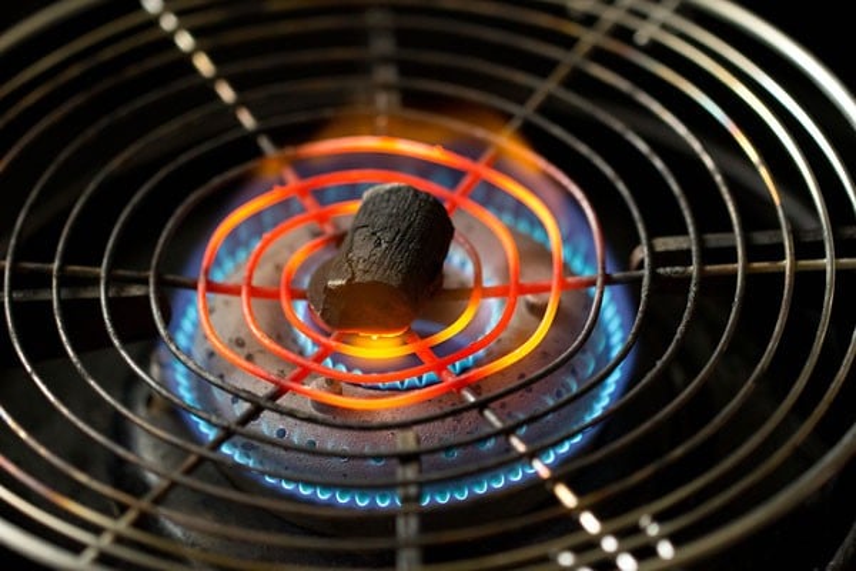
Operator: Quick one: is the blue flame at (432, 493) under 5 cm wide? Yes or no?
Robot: no
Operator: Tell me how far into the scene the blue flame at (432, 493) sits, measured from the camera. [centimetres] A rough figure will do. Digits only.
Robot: 36
